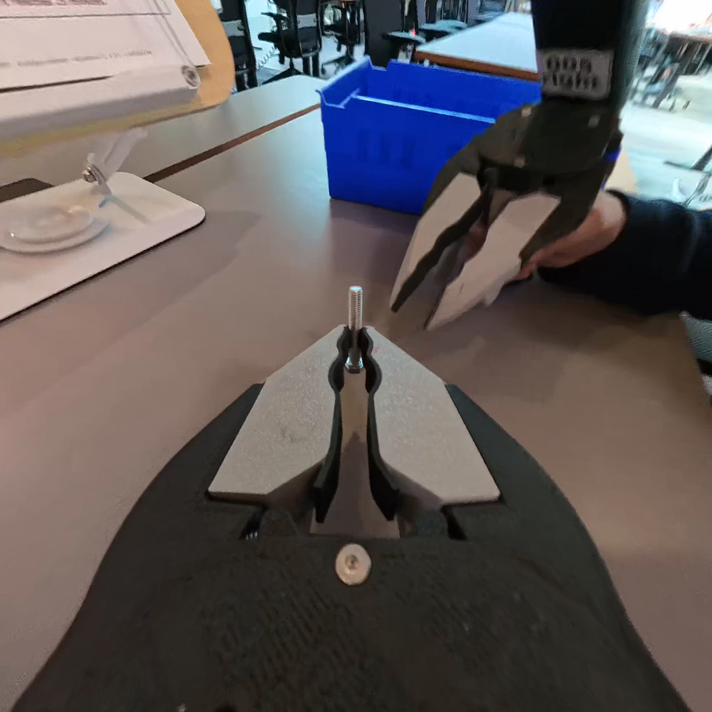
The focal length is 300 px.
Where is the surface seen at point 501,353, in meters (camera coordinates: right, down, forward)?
(0.116, -0.002, 0.238)

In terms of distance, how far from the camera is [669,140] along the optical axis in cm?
333.5

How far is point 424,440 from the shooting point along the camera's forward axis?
0.076 metres

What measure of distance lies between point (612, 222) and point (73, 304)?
43.2 cm

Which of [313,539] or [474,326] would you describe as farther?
[474,326]

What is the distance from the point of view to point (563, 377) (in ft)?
0.748

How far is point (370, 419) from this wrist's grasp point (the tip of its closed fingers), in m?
0.077

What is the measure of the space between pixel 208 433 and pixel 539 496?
0.261 feet

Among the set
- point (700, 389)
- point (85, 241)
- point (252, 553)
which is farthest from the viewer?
point (85, 241)

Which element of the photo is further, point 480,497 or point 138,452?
point 138,452

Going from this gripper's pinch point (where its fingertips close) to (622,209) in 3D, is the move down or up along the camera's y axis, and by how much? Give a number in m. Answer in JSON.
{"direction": "up", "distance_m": 0.106}

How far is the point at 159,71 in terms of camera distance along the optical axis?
0.201m

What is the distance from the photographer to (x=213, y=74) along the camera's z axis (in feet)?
0.819

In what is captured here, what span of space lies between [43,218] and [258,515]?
379 mm

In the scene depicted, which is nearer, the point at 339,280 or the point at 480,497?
the point at 480,497

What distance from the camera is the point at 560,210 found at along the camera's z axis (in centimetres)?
16.8

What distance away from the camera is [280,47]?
9.674ft

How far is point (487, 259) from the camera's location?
0.570ft

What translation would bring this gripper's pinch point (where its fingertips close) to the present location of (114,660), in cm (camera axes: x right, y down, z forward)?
(-3.2, 5.6, -11.2)

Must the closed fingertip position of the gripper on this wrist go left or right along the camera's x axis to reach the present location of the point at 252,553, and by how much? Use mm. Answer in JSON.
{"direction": "left", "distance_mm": 17}

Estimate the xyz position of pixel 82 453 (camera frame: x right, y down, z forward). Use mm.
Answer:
(-152, 54, 166)

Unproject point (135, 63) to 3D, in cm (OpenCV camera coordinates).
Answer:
(-14.8, -19.6, 20.1)

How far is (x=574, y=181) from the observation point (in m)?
0.170

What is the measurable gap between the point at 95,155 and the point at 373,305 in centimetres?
31.1

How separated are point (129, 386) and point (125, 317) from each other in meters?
0.068

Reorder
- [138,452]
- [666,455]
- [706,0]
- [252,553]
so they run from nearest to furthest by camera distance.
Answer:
[252,553], [138,452], [666,455], [706,0]

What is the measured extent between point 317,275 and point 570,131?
0.657 ft
